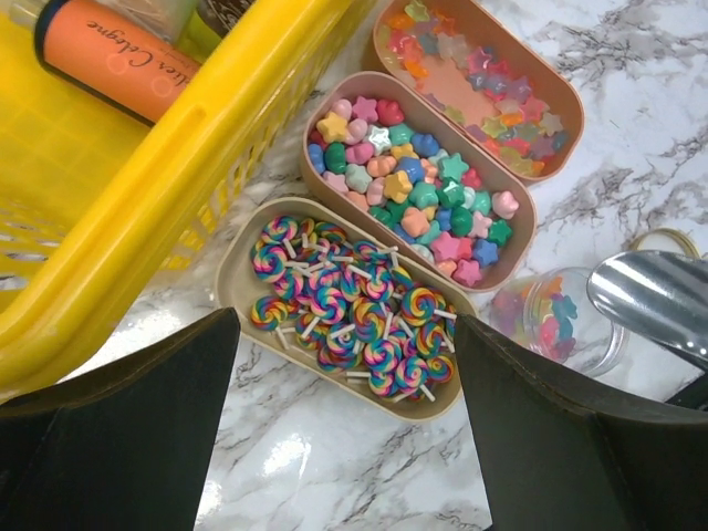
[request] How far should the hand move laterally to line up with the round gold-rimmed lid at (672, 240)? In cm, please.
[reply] 31.6 cm to the right
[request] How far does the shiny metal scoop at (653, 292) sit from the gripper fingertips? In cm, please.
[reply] 19.3 cm
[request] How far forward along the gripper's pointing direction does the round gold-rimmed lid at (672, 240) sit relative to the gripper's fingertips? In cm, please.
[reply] 21.1 cm
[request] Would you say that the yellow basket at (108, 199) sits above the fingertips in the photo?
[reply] yes
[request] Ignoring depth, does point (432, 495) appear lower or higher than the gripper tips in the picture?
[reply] lower
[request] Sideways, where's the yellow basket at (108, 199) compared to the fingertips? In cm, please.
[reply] 4.2 cm to the left
